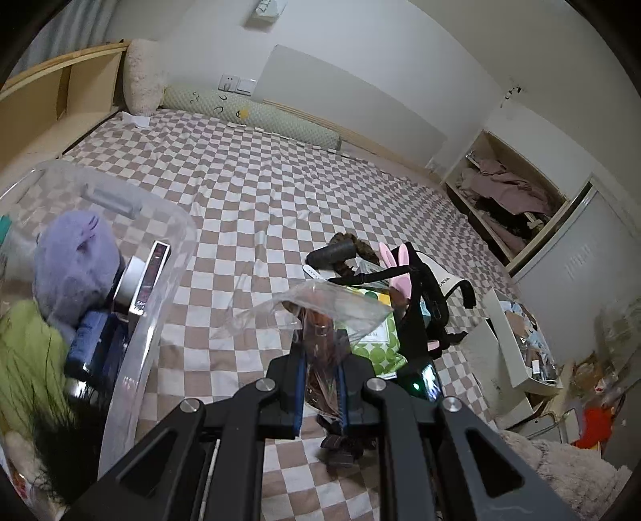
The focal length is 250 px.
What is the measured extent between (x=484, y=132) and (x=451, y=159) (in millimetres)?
354

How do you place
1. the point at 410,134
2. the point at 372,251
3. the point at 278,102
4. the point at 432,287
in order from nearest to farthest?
1. the point at 432,287
2. the point at 372,251
3. the point at 278,102
4. the point at 410,134

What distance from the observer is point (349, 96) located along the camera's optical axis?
3.346 feet

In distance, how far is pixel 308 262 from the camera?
54.0cm

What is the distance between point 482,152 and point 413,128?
0.63 metres

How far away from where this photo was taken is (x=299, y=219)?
63.1 centimetres

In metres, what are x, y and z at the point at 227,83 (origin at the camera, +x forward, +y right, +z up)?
(0.839, -0.426, 0.899)

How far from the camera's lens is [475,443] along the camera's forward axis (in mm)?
48

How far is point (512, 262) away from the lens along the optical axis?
1.09 meters

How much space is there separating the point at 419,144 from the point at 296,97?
82.7 cm

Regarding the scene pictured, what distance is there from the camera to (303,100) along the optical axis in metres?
1.00

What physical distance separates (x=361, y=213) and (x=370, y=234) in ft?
0.34

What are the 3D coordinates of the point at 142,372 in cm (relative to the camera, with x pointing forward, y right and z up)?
(11.8, -11.3, -6.3)

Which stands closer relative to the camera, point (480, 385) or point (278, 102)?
point (480, 385)

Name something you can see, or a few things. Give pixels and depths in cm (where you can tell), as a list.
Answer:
- green-dotted pouch (377, 341): 37.2 cm
- blue box (94, 341)
- black hair dryer (333, 255): 53.8 cm
- checked bedsheet (248, 192): 60.9 cm
- clear plastic bag (317, 317)
- purple plush toy (76, 265)

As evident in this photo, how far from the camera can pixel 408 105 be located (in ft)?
3.56

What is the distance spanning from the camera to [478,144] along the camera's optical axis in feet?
4.22

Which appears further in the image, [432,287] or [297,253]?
[297,253]
